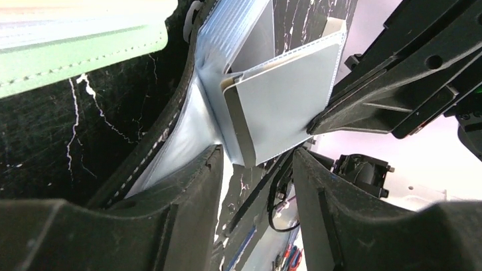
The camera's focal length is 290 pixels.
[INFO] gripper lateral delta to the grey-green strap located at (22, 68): 0.055 meters to the left
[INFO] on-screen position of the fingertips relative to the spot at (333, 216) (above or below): above
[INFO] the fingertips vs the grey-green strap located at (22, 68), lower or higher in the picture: lower
